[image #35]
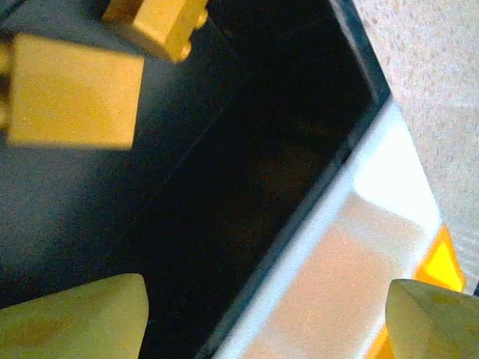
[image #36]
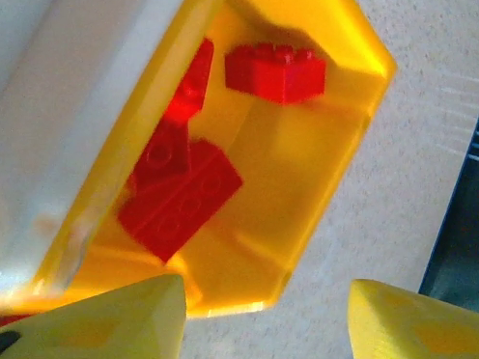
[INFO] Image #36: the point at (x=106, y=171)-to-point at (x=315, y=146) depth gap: 4 inches
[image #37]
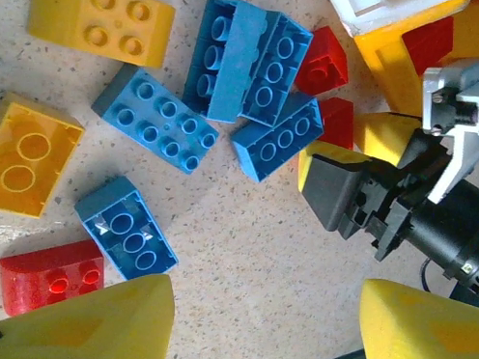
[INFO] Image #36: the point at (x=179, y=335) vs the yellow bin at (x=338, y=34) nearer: The point at (x=179, y=335)
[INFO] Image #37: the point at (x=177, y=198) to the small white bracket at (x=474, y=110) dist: 7 inches
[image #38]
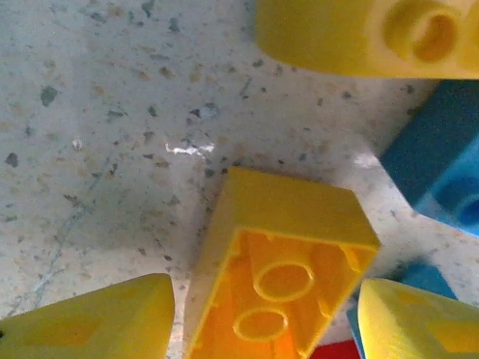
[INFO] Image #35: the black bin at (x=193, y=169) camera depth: 7 inches
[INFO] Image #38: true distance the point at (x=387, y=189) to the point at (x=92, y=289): 3 inches
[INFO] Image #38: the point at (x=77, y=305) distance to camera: 3 inches
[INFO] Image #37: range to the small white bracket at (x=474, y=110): 7 inches
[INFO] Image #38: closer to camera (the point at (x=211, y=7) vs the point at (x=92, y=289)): The point at (x=211, y=7)
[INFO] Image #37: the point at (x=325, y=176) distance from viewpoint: 10 inches
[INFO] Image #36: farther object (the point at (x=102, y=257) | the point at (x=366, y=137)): The point at (x=366, y=137)
